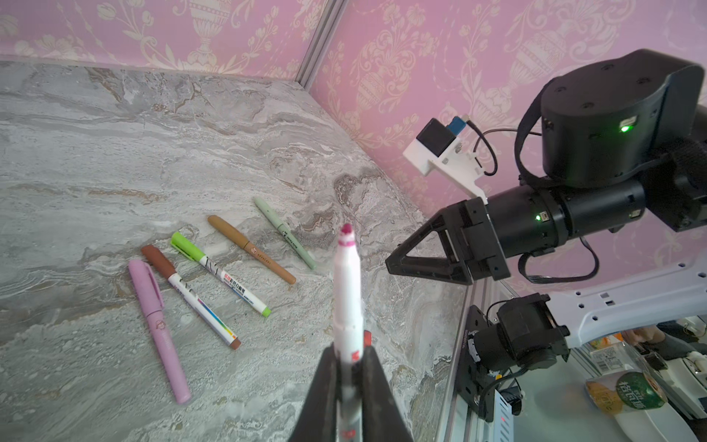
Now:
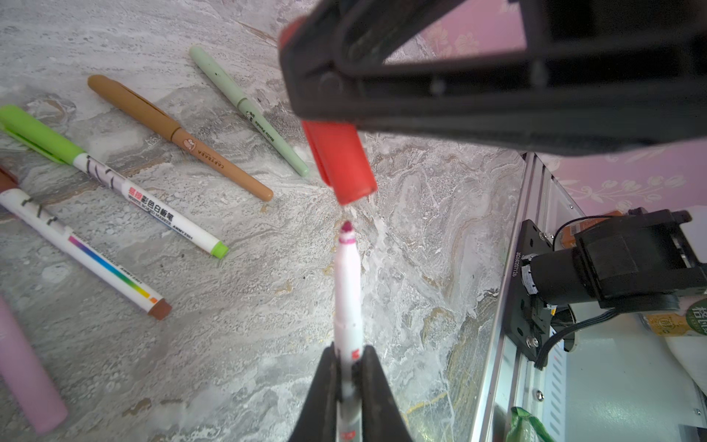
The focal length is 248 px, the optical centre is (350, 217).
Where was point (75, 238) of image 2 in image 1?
[200, 300]
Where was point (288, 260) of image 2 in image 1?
[303, 322]
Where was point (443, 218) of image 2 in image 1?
[406, 301]
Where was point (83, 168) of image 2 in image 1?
[203, 263]
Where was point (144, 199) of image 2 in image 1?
[231, 280]
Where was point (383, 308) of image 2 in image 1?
hidden
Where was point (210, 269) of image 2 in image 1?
[259, 323]
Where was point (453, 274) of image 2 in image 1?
[414, 342]
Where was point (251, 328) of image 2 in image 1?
[281, 362]
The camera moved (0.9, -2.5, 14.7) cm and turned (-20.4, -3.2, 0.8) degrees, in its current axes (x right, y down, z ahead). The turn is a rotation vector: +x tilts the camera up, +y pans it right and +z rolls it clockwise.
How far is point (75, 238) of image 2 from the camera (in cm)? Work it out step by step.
In image 1: (200, 300)
Lens distortion: small
With the camera's turn undone = (200, 300) rotated by (20.4, 3.2, -0.8) degrees = (226, 210)
Shift in x = 226 - 75 = 151 px
Pixels from centre = 226 - 350 = -124 px
Depth = (focal length * move right - pixels from centre * move ahead) / shift = (248 * 0.9 - (-124) * 14.7) / 151 = (223.2 - (-1822.8)) / 151 = 2046 / 151 = 13.5 cm
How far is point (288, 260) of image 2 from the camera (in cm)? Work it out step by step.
In image 1: (303, 322)
Lens distortion: small
With the camera's turn undone = (303, 322) rotated by (20.4, 3.2, -0.8) degrees = (321, 228)
Shift in x = 321 - 288 = 33 px
Pixels from centre = 321 - 350 = -29 px
Depth = (focal length * move right - pixels from centre * move ahead) / shift = (248 * 0.9 - (-29) * 14.7) / 33 = (223.2 - (-426.3)) / 33 = 649.5 / 33 = 19.7 cm
